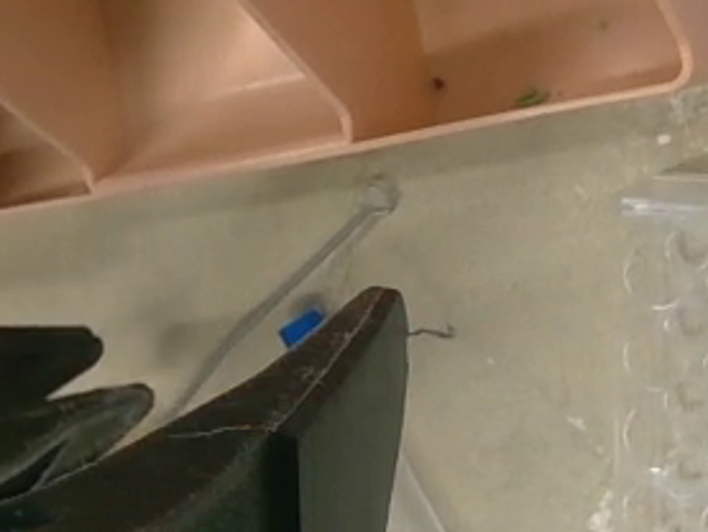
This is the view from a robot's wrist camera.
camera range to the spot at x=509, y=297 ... 29.3 centimeters
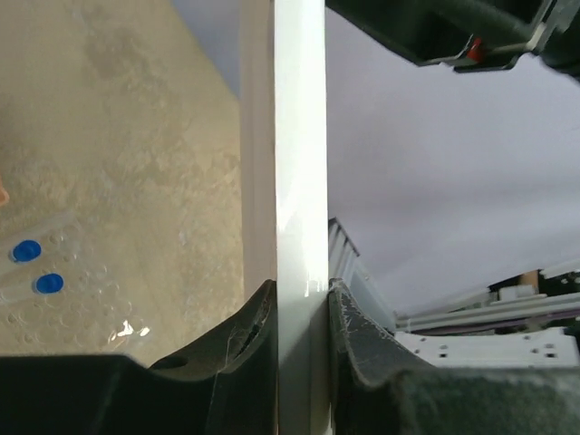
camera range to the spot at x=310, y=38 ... 12.2 centimeters
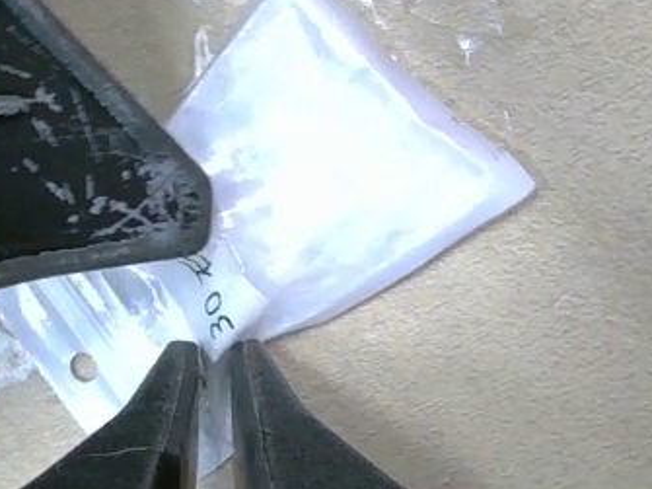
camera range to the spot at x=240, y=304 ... 15.1 centimeters
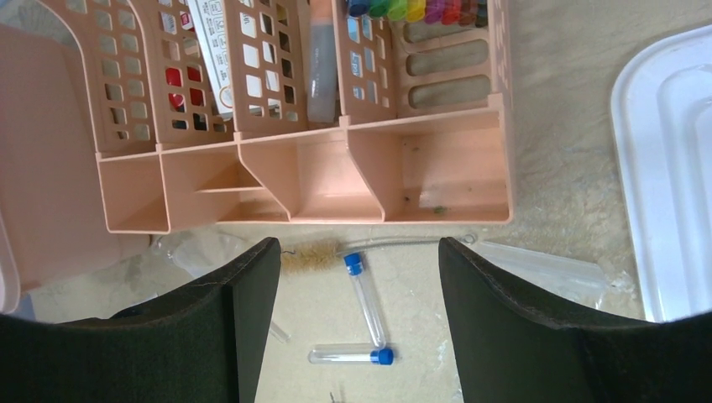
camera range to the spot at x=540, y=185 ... 24.4 centimeters
